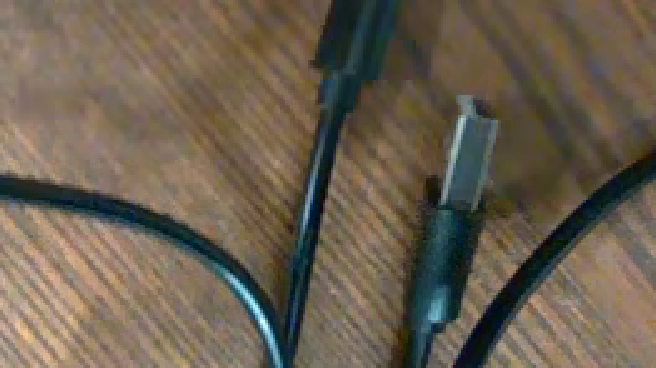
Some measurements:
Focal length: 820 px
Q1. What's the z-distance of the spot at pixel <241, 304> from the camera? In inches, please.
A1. 5.0 in

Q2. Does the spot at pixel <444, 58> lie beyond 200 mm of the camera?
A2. no

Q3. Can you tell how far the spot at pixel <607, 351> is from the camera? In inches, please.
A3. 5.2 in

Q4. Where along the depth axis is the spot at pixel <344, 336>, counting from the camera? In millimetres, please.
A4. 129 mm

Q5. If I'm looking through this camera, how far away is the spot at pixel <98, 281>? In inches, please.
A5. 4.9 in

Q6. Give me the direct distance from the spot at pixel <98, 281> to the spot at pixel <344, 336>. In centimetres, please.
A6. 3.9 cm

